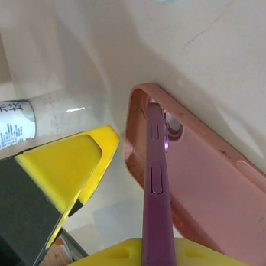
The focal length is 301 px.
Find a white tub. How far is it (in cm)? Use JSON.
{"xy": [4, 121], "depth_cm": 42.8}
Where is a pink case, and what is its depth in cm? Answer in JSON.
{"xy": [241, 209], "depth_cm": 14.5}
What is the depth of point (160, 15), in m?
0.170
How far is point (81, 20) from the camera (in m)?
0.252
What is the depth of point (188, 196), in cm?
18.1
